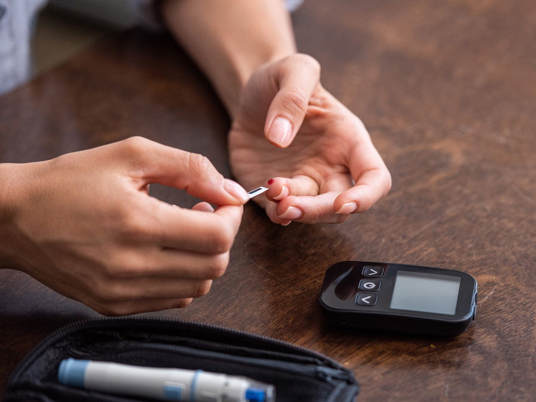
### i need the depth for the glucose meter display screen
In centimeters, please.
around 51.7 cm

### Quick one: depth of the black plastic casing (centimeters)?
around 50.4 cm

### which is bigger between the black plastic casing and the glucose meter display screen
the black plastic casing

